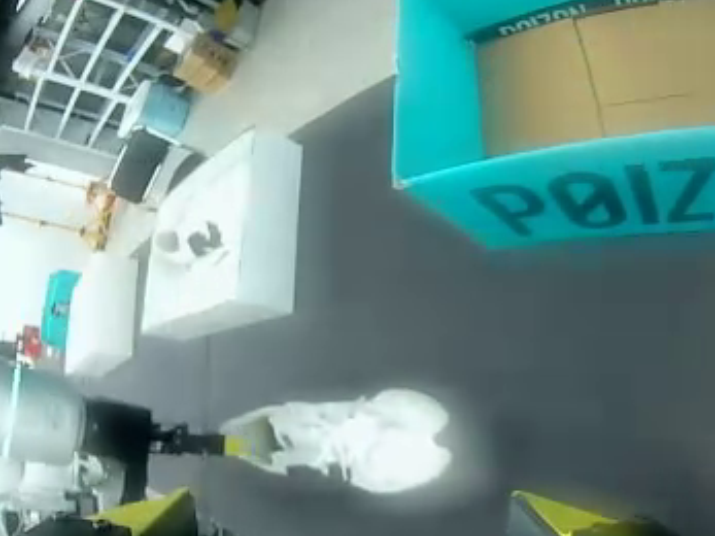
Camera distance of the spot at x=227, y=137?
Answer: It's about 278.9 centimetres away.
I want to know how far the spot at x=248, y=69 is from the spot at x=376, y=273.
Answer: 290.8 centimetres or so.
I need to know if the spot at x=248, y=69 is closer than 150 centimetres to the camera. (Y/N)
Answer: N.
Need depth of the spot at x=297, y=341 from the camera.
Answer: Maybe 60.8 centimetres.
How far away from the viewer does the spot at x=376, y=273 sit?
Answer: The camera is 53.8 centimetres from the spot at x=376, y=273.
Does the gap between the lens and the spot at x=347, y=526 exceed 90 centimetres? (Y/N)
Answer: N.
